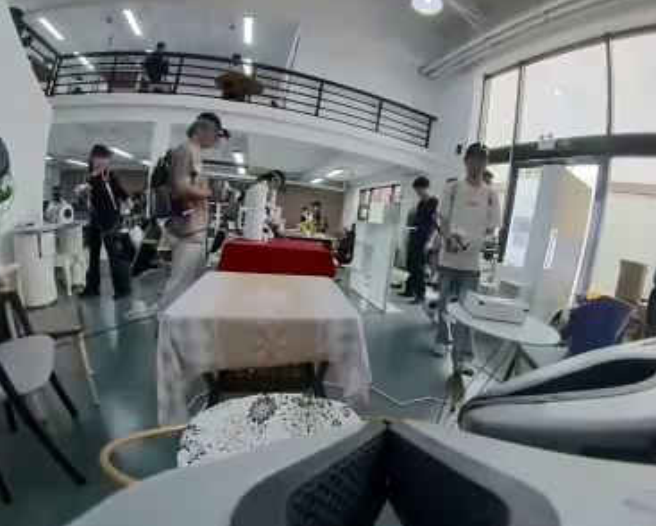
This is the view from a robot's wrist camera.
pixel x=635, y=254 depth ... 2.07 metres
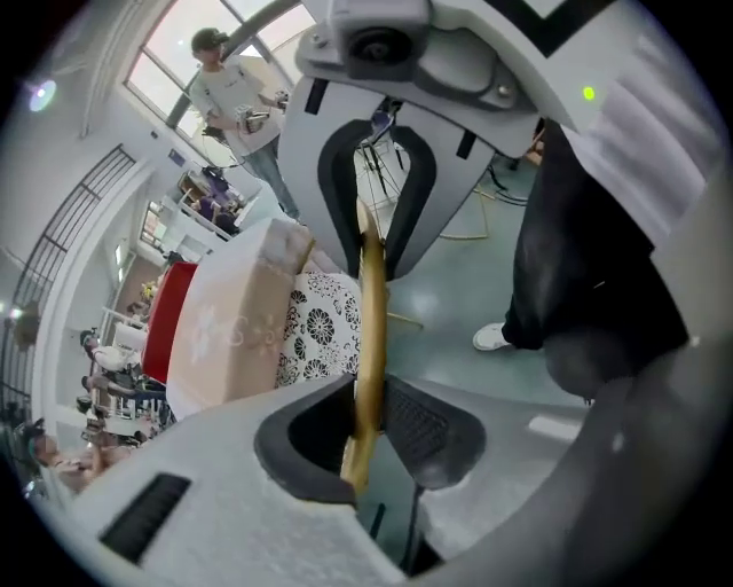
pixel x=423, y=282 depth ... 0.84 metres
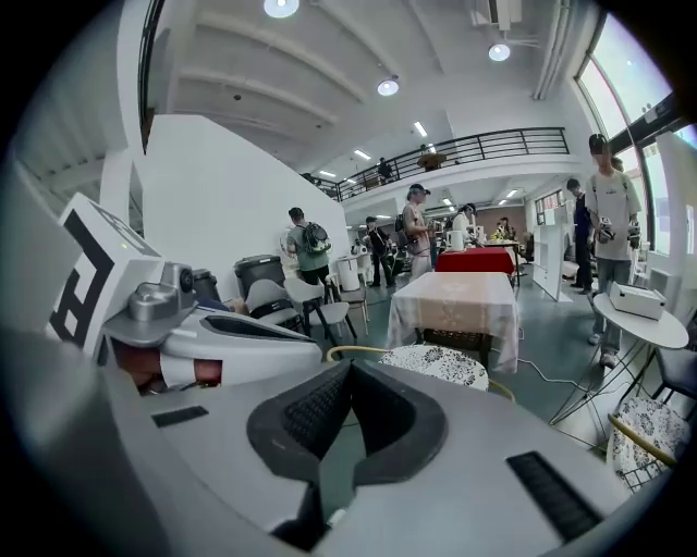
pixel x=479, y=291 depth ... 0.73 metres
